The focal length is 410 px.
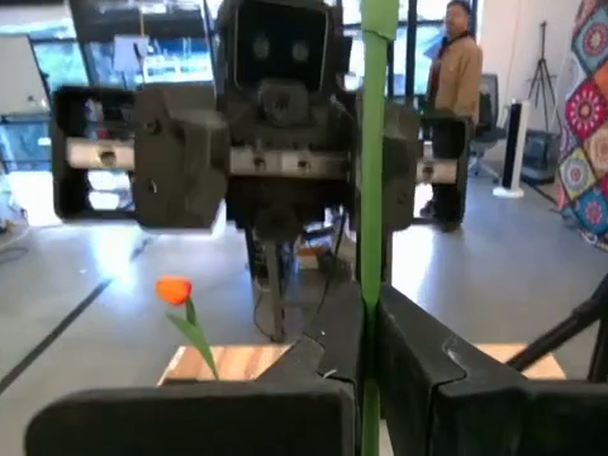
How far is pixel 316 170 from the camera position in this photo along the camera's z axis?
0.185m

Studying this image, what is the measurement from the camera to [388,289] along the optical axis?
0.321 feet

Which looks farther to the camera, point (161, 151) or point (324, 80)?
point (324, 80)

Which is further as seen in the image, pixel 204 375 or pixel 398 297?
pixel 204 375

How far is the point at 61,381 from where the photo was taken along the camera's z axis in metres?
2.079

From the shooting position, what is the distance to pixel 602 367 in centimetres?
58.7

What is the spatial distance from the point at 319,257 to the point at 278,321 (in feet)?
1.587

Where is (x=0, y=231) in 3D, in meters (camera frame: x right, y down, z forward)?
(-2.815, 0.030, 3.962)

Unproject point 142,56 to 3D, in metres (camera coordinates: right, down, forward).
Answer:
(-1.735, -1.852, 4.530)

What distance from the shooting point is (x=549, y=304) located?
235.5cm

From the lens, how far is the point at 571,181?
313.6 cm

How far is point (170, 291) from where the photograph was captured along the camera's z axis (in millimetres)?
511

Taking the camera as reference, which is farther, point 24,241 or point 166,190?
point 24,241

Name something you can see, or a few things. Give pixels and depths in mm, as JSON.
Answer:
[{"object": "long green stem", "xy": [374, 190], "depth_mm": 92}]

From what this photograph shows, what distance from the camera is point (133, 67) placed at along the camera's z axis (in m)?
4.564

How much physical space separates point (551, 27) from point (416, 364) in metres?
5.590

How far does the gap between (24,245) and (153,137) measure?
4.303 metres

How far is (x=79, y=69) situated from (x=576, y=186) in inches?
211.05
